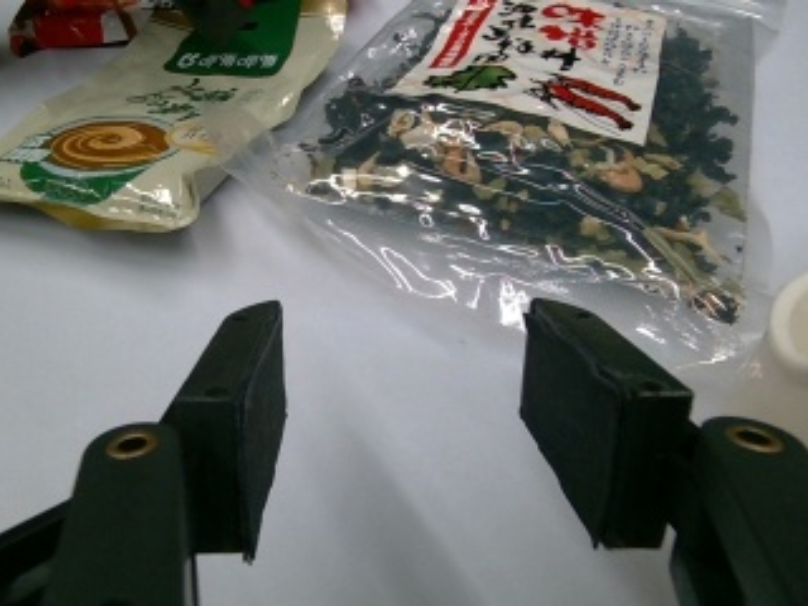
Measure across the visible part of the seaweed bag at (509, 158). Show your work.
True size ~ 17.6 cm
Endpoints: (274, 133), (746, 185)
Apparent size = sqrt((746 - 274)**2 + (185 - 133)**2) = 475 px
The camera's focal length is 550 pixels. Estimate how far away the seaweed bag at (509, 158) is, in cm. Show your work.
Distance from the camera = focal length * true size / apparent size = 550 * 17.6 / 475 = 20.4 cm
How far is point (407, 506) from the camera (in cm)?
14.0
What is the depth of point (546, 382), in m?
0.09
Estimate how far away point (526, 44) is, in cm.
24.2
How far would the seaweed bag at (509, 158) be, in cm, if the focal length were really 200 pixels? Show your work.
Distance from the camera = focal length * true size / apparent size = 200 * 17.6 / 475 = 7.4 cm
